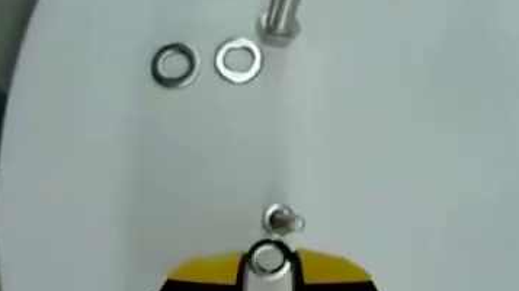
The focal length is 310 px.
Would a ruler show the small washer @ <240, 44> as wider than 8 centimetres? Nope
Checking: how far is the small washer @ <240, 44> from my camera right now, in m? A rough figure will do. 0.22 metres
